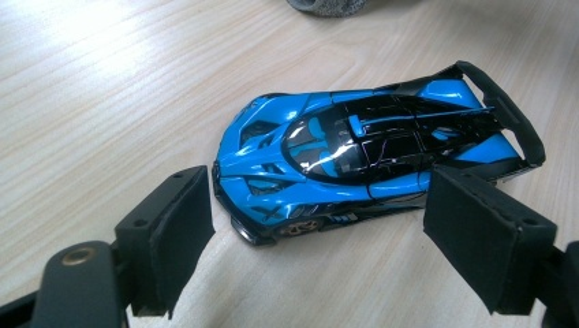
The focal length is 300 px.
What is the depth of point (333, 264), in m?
0.13
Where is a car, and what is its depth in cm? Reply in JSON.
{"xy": [328, 155], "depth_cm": 12.9}
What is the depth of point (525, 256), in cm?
6.1
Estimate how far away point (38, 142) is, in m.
0.15
